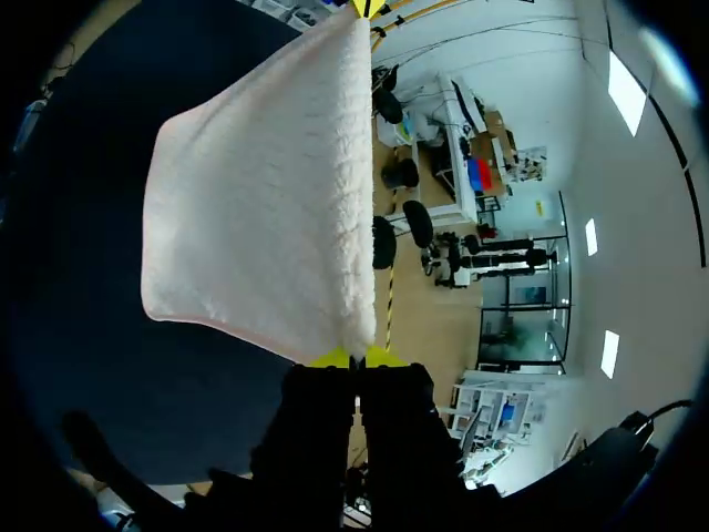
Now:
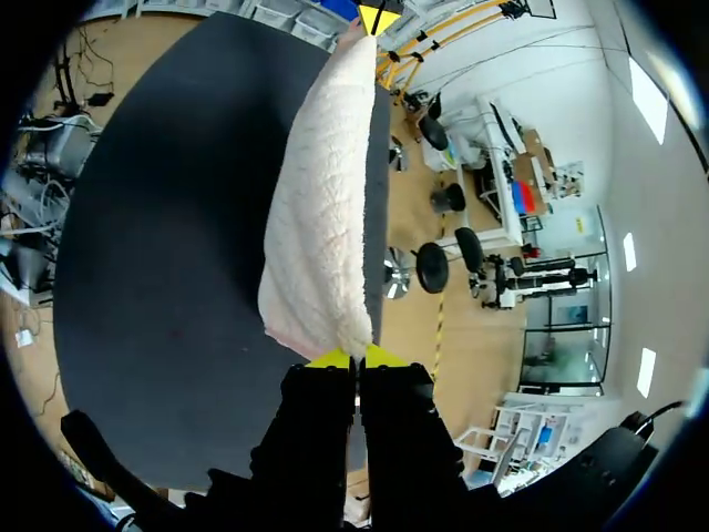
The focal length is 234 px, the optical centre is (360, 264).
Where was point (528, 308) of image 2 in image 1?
[484, 287]
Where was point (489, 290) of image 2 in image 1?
[442, 268]
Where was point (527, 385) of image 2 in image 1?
[486, 362]
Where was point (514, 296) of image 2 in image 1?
[469, 274]
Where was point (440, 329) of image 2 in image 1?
[390, 307]
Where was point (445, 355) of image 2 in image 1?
[397, 333]
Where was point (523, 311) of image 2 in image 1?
[479, 290]
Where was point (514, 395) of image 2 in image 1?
[473, 372]
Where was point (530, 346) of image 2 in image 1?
[487, 324]
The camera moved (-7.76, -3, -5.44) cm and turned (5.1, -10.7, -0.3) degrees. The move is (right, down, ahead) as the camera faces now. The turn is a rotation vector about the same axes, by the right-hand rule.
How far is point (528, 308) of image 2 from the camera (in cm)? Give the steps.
Match in image 1: (484, 287)
Lens distortion: too large to triangulate
Depth ≈ 350.3 cm
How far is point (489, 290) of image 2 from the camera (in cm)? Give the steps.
Match in image 1: (442, 268)
Lens distortion: too large to triangulate
Depth ≈ 242.5 cm
